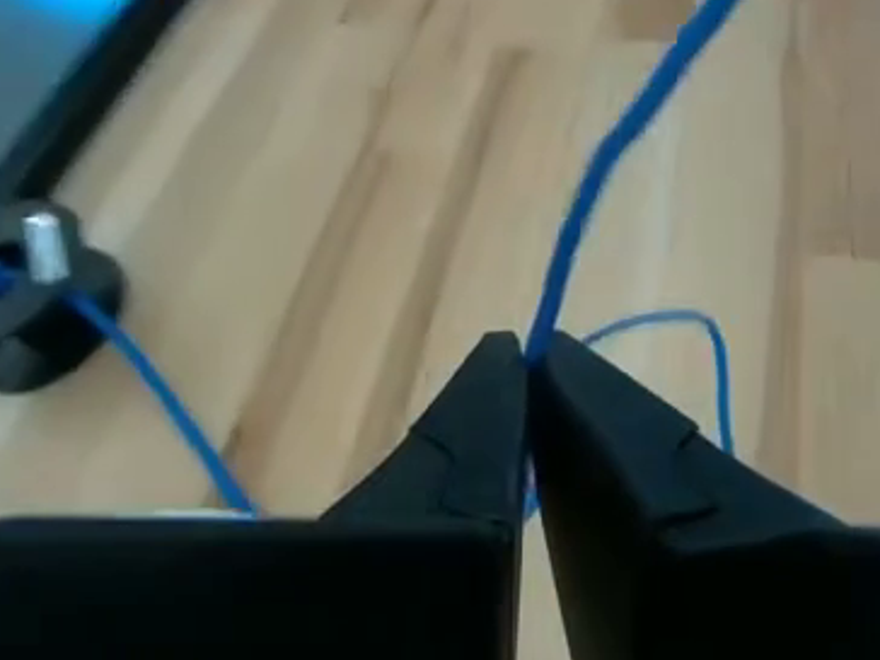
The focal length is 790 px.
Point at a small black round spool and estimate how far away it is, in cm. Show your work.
Position in the image: (25, 337)
Opposite edges: (5, 393), (64, 209)
Size in the image = sqrt((64 - 5)**2 + (393 - 209)**2) = 193 px
Actual size ~ 7.3 cm
Depth = focal length * actual size / size in the image = 790 * 7.3 / 193 = 29.9 cm
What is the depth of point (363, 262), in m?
0.301
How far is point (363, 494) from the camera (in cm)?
6.3
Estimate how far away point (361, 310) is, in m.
0.287
